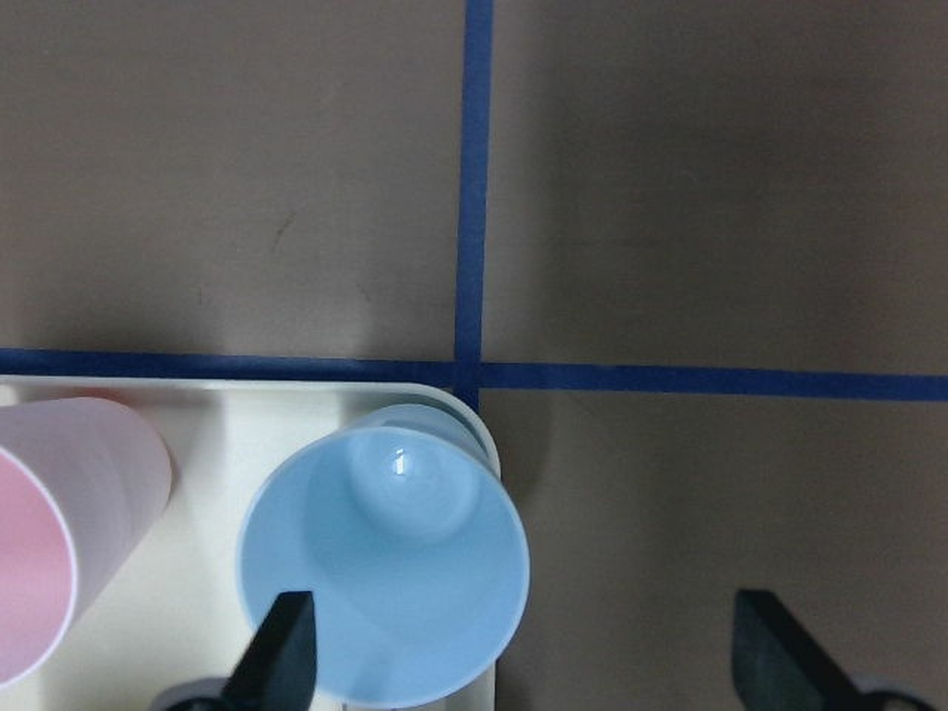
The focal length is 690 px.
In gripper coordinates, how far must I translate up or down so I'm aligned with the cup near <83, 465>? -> Up by 2.2 cm
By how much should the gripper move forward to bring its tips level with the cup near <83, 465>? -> 4.0 cm
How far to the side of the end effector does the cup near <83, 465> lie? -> Left by 12.7 cm
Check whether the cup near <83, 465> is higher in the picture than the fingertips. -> Yes
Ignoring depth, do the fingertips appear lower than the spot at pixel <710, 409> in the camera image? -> Yes
